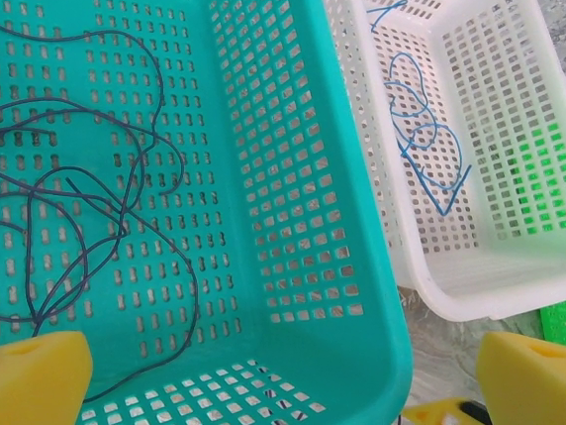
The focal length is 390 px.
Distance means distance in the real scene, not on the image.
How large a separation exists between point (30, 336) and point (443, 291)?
0.237 meters

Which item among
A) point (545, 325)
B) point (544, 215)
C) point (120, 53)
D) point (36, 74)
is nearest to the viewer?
point (36, 74)

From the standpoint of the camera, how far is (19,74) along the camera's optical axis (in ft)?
0.768

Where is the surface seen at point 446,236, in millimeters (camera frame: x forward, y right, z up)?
(389, 163, -24)

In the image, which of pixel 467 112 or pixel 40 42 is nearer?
pixel 40 42

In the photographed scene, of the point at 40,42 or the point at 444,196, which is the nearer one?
the point at 40,42

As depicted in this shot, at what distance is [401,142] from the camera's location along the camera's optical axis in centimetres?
39.0

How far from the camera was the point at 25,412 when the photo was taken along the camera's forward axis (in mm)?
72

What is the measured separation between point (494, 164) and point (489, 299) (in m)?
0.224

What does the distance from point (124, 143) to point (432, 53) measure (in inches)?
14.82

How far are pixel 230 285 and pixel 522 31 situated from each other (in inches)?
15.47

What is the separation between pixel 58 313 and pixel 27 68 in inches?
6.04

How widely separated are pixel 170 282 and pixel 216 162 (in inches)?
3.64

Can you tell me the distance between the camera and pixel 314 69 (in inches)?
8.98

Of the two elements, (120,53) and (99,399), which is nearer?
(99,399)

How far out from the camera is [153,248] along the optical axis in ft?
0.816

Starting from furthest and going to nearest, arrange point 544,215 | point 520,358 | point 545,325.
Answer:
point 545,325, point 544,215, point 520,358

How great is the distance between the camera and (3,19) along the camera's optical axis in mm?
238

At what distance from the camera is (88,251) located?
220 millimetres

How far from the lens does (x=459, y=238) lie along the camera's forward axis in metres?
0.397

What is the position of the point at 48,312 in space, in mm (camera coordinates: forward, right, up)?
(210, -129, -55)

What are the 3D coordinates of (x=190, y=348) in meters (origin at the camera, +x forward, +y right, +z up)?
(0.246, -0.059, -0.086)

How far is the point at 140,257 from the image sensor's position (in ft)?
0.798
